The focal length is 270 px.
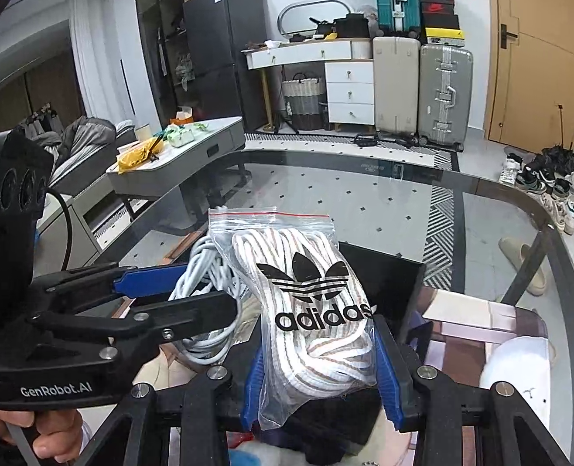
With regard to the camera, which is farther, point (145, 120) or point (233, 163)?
point (145, 120)

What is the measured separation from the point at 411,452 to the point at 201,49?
266.6 centimetres

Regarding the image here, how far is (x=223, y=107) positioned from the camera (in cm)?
218.3

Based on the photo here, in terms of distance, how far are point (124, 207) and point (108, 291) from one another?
1.778 metres

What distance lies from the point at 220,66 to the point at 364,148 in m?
1.427

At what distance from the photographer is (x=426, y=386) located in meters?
0.061

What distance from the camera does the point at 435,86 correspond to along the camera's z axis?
1.327 m

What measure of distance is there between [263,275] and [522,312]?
0.826 ft

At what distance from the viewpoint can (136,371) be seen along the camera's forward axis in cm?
7.9

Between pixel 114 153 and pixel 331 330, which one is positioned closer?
pixel 331 330

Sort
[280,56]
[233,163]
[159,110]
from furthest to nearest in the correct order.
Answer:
1. [159,110]
2. [280,56]
3. [233,163]

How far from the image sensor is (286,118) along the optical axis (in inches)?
86.58

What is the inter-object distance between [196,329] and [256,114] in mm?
2378

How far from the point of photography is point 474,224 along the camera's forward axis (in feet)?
1.042

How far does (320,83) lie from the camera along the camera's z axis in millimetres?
1793

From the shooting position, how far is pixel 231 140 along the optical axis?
4.181ft

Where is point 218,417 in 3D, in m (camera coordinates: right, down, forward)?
(-0.021, 0.050, 0.060)

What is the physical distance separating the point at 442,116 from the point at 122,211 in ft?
7.159

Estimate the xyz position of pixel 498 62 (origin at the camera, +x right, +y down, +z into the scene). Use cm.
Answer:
(153.5, -139.0, 125.4)

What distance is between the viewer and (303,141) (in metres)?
1.896

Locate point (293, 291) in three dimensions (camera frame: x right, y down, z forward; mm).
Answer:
(3, 25, 111)

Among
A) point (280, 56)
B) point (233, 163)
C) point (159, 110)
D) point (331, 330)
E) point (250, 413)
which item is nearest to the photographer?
point (250, 413)

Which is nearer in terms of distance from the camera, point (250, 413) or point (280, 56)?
point (250, 413)
